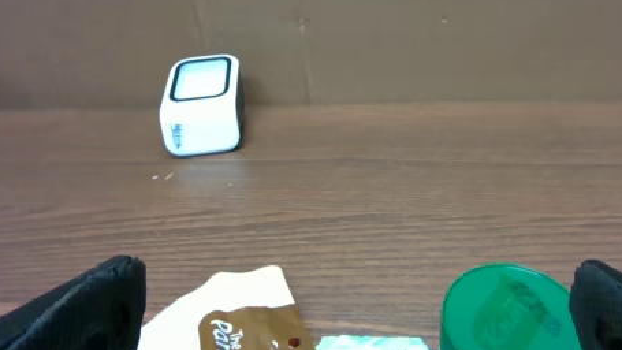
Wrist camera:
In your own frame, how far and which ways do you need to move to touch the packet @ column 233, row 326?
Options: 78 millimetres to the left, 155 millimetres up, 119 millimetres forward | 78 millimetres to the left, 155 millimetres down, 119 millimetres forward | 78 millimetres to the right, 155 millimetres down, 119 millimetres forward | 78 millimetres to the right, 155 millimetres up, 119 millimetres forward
78 millimetres to the left, 155 millimetres down, 119 millimetres forward
